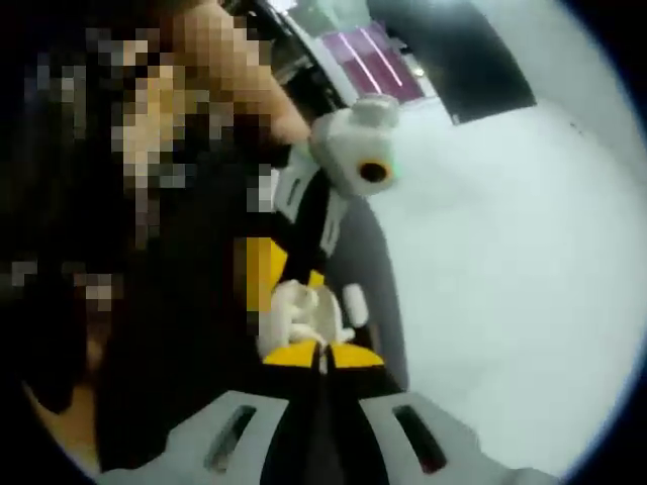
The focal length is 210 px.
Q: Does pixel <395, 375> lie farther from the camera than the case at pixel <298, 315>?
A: Yep.
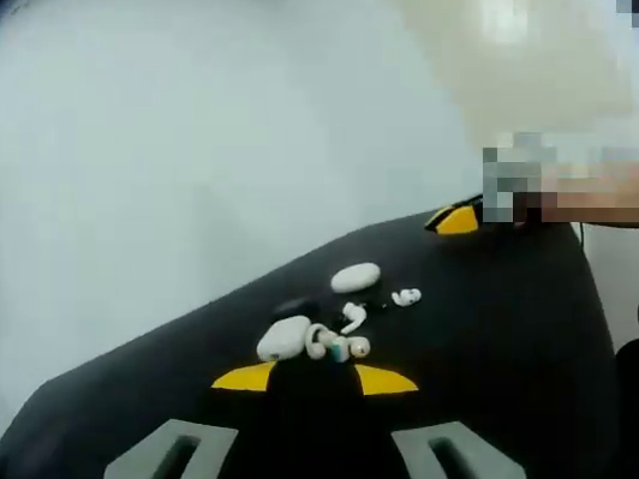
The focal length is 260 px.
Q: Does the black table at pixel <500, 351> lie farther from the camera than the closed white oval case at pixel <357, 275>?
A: Nope.
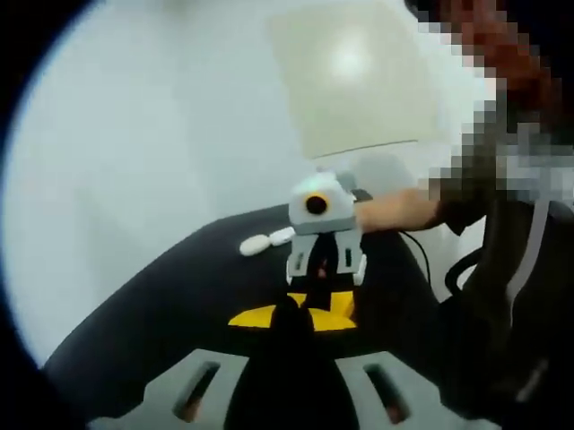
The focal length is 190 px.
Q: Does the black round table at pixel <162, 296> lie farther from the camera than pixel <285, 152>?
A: Nope.
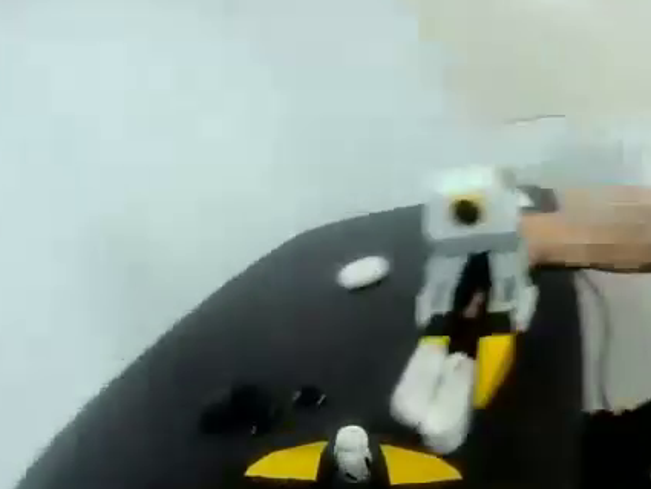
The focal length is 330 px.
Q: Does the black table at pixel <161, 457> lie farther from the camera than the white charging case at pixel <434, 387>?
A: Yep.
